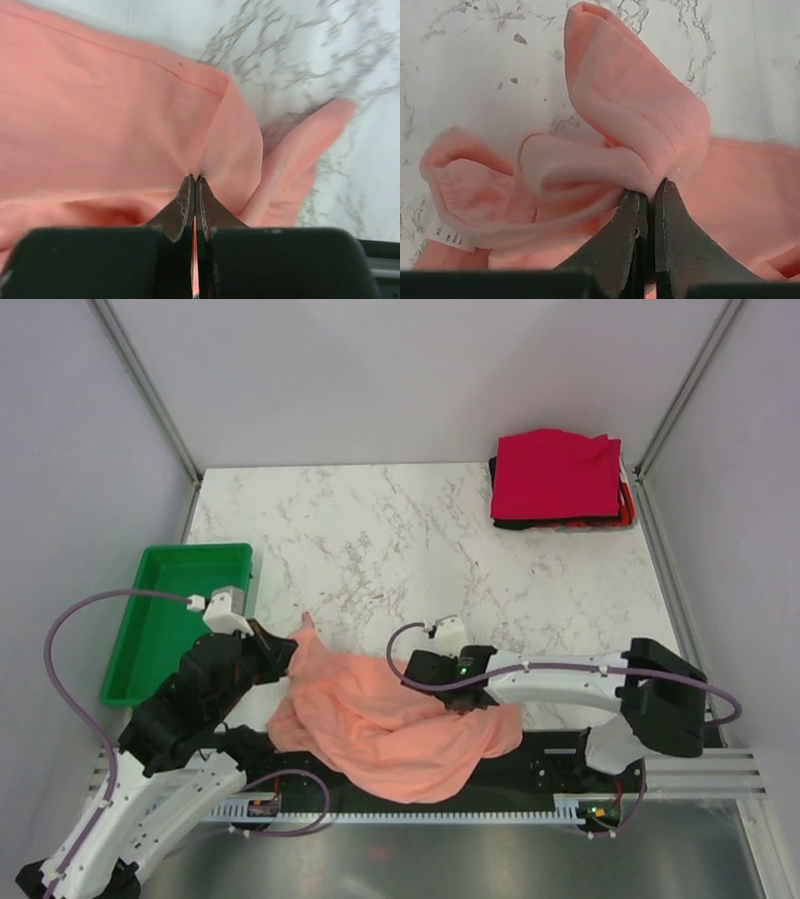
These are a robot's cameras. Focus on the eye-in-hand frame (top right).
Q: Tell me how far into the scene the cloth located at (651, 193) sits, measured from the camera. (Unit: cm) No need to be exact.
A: 13
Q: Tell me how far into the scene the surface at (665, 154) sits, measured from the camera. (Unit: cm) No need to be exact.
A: 15
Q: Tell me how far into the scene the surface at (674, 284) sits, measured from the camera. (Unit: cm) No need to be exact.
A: 7
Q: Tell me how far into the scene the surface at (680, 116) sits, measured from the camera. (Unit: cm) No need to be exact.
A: 16
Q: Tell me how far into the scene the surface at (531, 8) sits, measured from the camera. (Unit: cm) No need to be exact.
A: 36
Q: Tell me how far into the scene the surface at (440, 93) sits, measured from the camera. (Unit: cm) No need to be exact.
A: 33
